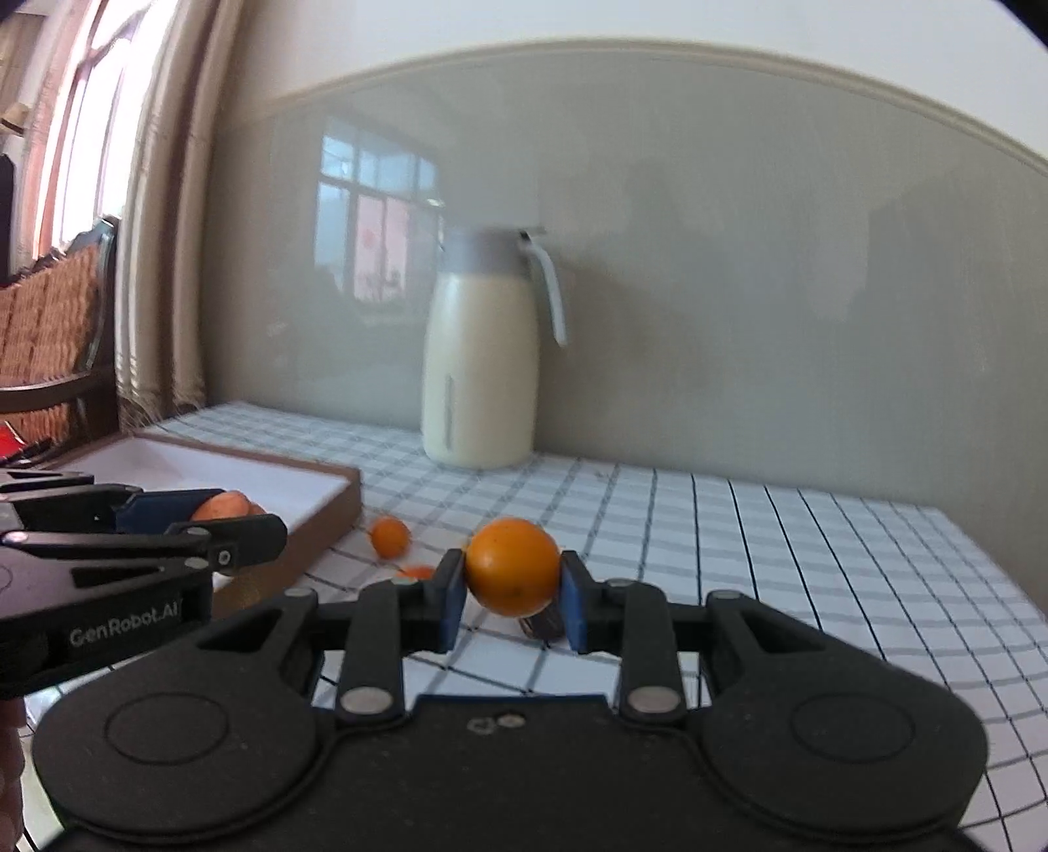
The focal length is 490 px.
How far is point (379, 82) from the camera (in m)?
0.586
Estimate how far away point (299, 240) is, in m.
0.692
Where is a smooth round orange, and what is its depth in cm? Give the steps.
Location: (511, 557)
Edge pixels: (510, 616), (513, 517)
Size in pixels = sqrt((513 - 510)**2 + (616 - 517)**2) = 99 px
True size ~ 2.9 cm
Distance = focal length * true size / size in pixels = 490 * 2.9 / 99 = 14.4 cm
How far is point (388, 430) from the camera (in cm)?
67.8
